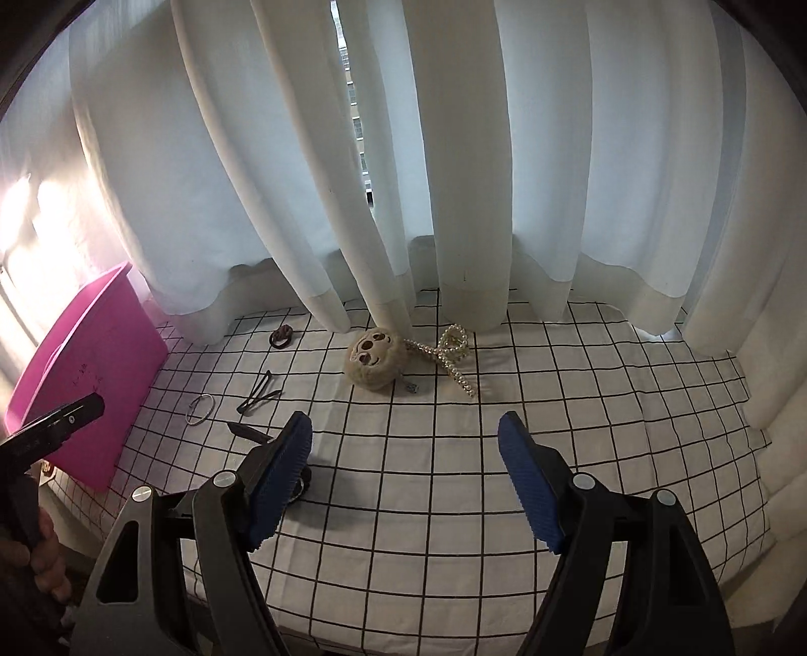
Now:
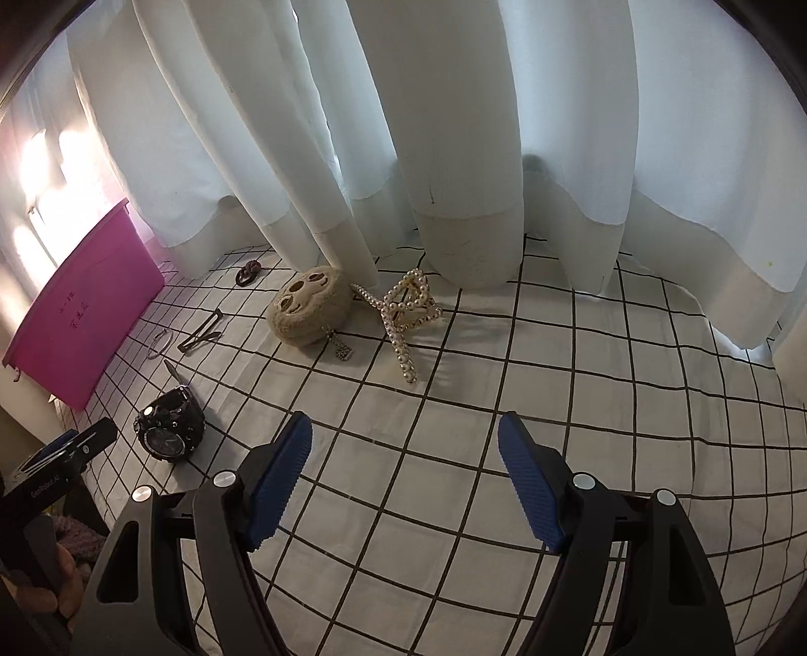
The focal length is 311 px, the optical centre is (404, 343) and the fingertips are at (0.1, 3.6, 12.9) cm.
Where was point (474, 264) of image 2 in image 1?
[485, 315]
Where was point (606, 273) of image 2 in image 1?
[561, 307]
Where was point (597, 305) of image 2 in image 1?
[560, 328]
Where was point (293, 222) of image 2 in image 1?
[333, 292]
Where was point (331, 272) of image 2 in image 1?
[389, 332]
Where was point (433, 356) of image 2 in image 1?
[474, 379]
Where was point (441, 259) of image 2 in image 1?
[460, 314]
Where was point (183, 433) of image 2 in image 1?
[298, 478]
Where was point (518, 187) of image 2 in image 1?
[511, 263]
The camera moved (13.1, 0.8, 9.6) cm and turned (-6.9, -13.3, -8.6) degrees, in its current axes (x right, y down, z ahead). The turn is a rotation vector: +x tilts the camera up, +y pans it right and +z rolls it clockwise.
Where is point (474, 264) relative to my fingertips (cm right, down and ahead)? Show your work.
Same point in image 1: (485, 315)
Lens distortion: small
Corrected for the turn = (485, 315) rotated by (6.9, 13.3, 8.6) degrees = (578, 292)
Disparity in x = 578 - 474 = 104 px
Pixels from centre = 578 - 404 = 174 px
Depth = (focal length * move right - pixels from centre * move ahead) / disparity = (311 * 13.1 - 174 * 9.6) / 104 = (4074.1 - 1670.4) / 104 = 2403.7 / 104 = 23.1 cm
Right of the camera ≈ 5.4 cm
Down from the camera ≈ -6.2 cm
Offset = (right, down, depth) - fingertips = (5.4, -6.2, 23.1) - (0.1, 3.6, 12.9) = (5.3, -9.8, 10.2) cm
If I closed now, would that point be between the fingertips? no
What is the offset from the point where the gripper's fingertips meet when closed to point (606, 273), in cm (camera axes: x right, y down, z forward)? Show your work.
Same point in image 1: (561, 307)
Lens distortion: large, but it mostly cancels out here
Corrected for the turn = (561, 307) rotated by (6.9, 13.3, 8.6) degrees = (678, 294)
Disparity in x = 678 - 606 = 72 px
Pixels from centre = 678 - 404 = 274 px
Depth = (focal length * move right - pixels from centre * move ahead) / disparity = (311 * 13.1 - 274 * 9.6) / 72 = (4074.1 - 2630.4) / 72 = 1443.7 / 72 = 20.1 cm
Right of the camera ≈ 15.7 cm
Down from the camera ≈ -5.5 cm
Offset = (right, down, depth) - fingertips = (15.7, -5.5, 20.1) - (0.1, 3.6, 12.9) = (15.6, -9.1, 7.2) cm
If I closed now, would that point be between the fingertips? no
